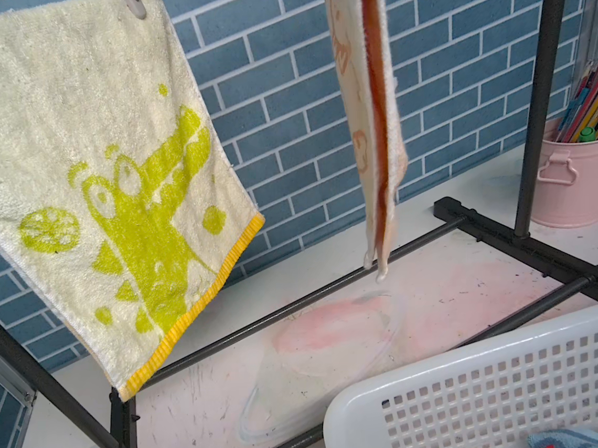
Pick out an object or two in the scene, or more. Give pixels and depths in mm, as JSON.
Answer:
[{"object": "yellow towel", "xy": [49, 145], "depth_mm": 216}]

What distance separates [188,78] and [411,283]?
367 mm

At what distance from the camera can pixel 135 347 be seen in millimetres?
265

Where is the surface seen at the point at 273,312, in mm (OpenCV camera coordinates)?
(-39, 123, 500)

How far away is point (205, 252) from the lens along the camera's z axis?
0.35 m

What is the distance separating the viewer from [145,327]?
27.5cm

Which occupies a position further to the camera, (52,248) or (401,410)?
(401,410)

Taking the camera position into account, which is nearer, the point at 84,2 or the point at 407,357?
the point at 84,2

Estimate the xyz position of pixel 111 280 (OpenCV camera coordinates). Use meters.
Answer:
(-0.143, 0.041, 0.254)

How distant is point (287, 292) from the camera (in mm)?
542

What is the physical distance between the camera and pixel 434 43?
0.64 m

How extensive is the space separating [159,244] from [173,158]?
82mm

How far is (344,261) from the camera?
22.41 inches

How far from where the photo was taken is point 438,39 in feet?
2.08

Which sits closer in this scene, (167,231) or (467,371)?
(467,371)

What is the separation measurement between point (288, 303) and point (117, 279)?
30.0cm

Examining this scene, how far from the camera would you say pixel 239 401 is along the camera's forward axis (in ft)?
1.33

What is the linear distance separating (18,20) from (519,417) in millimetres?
446
